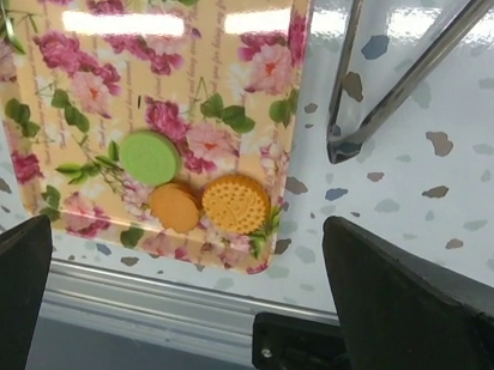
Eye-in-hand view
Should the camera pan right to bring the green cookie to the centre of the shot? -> No.
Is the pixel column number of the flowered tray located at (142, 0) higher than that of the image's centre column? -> No.
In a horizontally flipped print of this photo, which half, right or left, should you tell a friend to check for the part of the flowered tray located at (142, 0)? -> Right.
